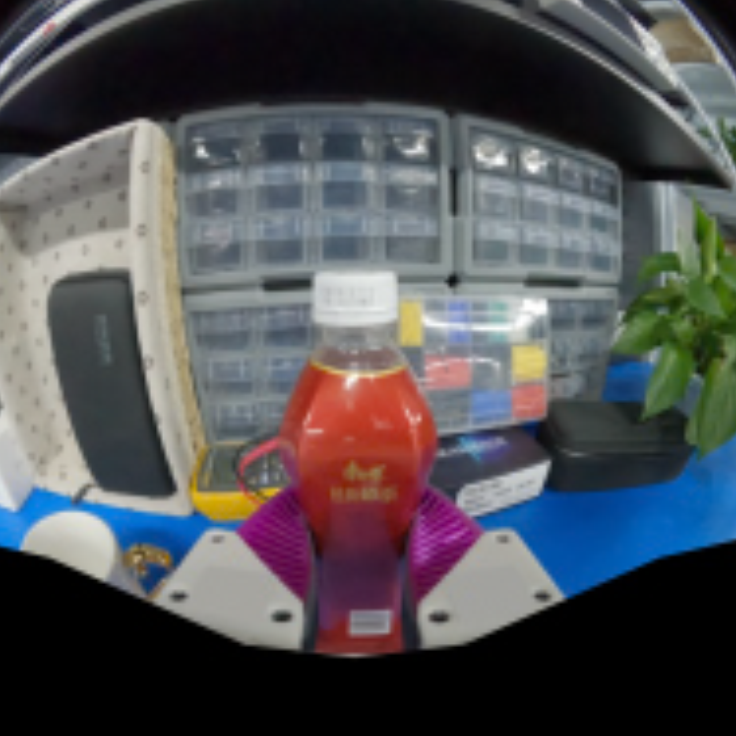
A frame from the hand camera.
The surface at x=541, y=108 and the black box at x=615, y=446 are 446 mm apart.
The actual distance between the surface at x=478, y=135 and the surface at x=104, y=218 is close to 401 mm.
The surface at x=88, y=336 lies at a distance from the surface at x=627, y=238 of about 889 mm.
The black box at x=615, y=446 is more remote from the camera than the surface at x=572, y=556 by 45 mm.
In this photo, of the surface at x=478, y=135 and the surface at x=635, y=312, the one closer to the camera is the surface at x=478, y=135.
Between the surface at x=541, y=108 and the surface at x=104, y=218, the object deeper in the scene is the surface at x=541, y=108.
